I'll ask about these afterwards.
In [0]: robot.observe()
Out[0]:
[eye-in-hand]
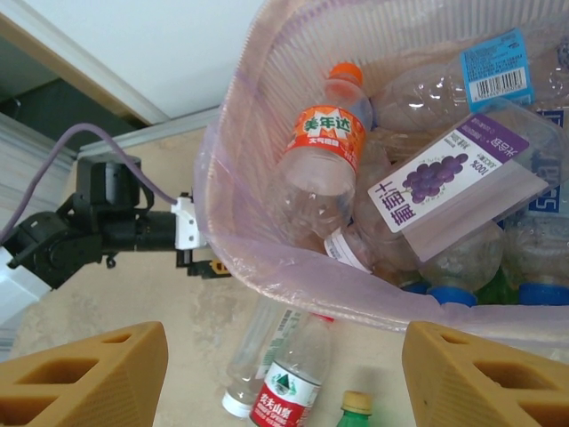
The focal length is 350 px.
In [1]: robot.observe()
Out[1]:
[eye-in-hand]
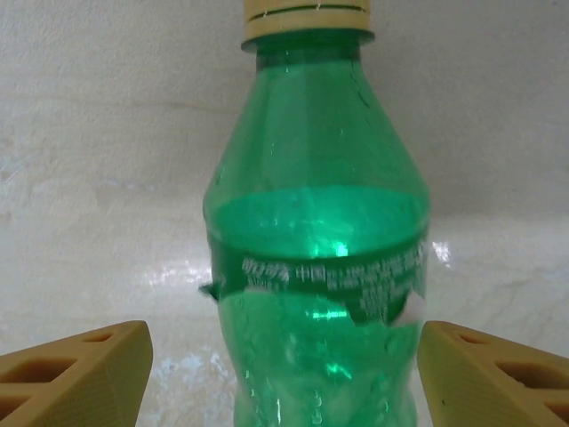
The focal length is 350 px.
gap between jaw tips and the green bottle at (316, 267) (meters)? 0.031
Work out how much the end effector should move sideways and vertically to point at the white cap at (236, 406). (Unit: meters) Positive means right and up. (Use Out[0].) [-0.058, -0.325]
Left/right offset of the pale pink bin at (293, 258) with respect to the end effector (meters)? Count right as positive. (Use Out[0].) +0.004
